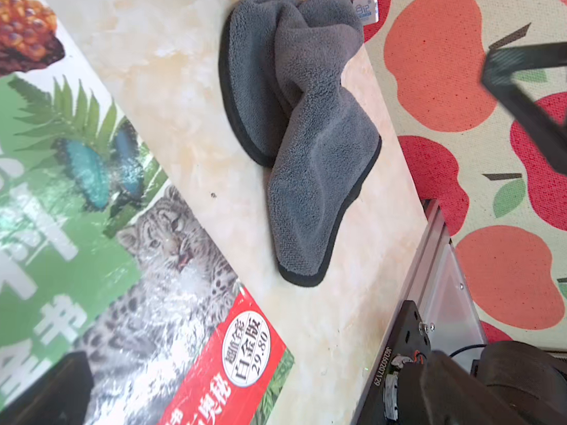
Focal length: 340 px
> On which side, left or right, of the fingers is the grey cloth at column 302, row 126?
right
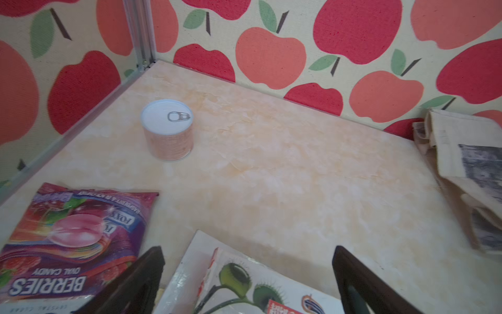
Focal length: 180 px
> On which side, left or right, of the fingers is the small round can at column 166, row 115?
left
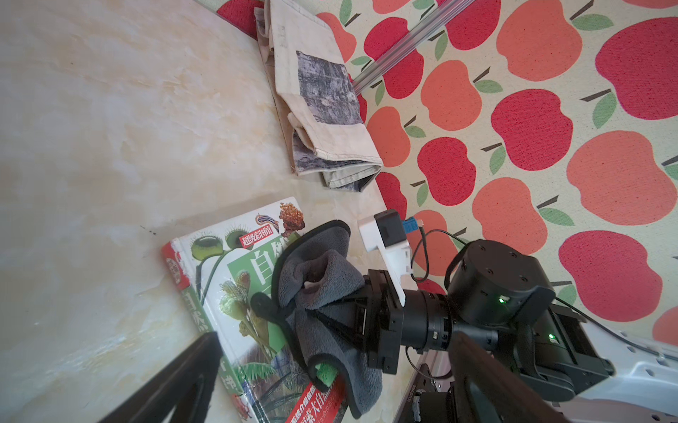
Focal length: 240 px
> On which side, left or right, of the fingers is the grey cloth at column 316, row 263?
left
